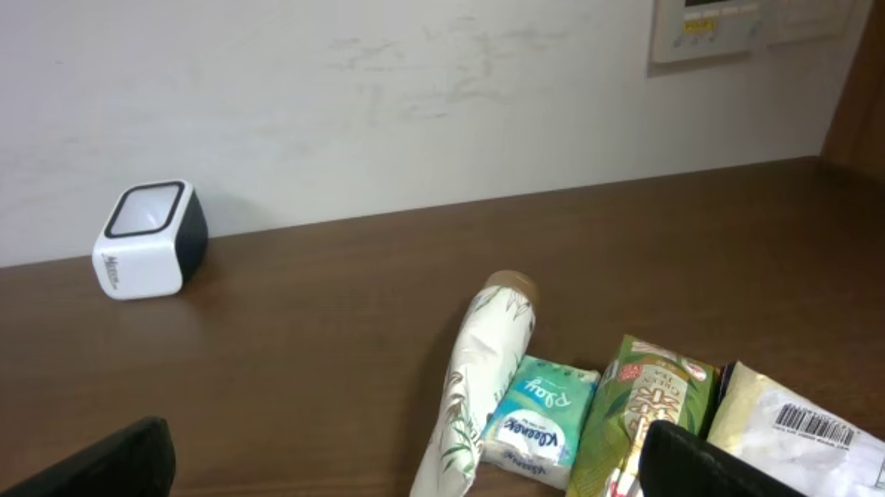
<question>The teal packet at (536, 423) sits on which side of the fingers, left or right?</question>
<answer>right</answer>
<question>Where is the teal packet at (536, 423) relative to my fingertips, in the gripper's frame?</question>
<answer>7.2 centimeters to the right, 11.9 centimeters down, 13.6 centimeters forward</answer>
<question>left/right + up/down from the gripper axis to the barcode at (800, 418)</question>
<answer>17.9 centimeters to the right, 8.1 centimeters down</answer>
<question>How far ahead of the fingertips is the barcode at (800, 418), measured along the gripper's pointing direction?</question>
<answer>9.7 centimeters</answer>
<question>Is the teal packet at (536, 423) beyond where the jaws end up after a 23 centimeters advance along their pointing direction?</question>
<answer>no</answer>
